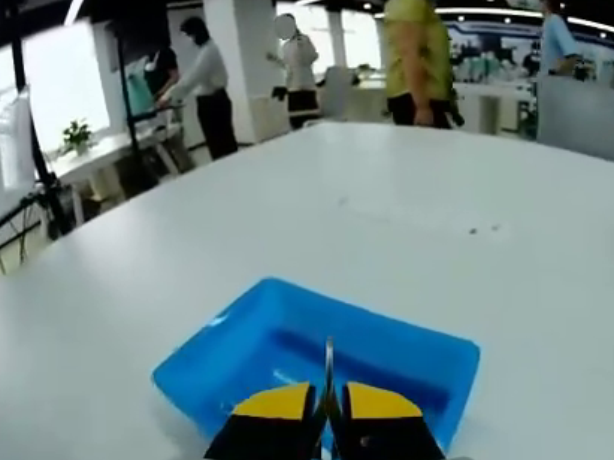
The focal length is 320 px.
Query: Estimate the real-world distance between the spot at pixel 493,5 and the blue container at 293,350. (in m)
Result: 6.098 metres
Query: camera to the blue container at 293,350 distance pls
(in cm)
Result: 23.8 centimetres
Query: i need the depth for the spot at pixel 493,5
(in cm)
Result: 364.9 centimetres
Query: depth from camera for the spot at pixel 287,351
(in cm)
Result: 23.8 centimetres
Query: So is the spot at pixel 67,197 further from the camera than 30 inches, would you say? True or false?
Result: true
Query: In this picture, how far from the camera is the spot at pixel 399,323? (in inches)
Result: 7.2 inches
